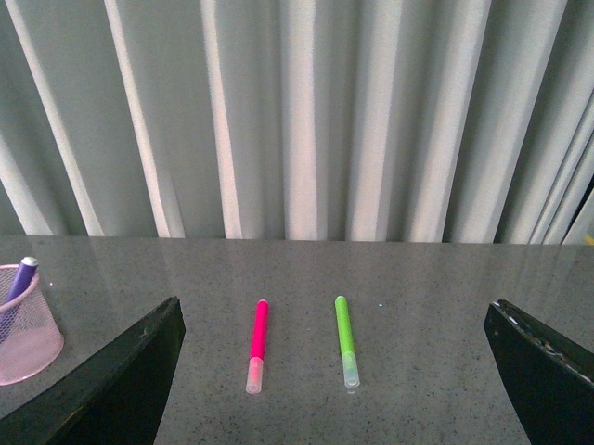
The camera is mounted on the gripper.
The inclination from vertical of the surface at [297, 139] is 1°.
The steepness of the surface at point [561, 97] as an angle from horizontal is 90°.
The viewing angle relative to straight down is 63°.
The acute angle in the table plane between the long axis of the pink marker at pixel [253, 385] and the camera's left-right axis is 90°.
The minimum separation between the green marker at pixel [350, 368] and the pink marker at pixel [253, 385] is 9 cm.
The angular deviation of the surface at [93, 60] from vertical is 6°.
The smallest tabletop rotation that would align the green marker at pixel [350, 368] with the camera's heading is 0°.
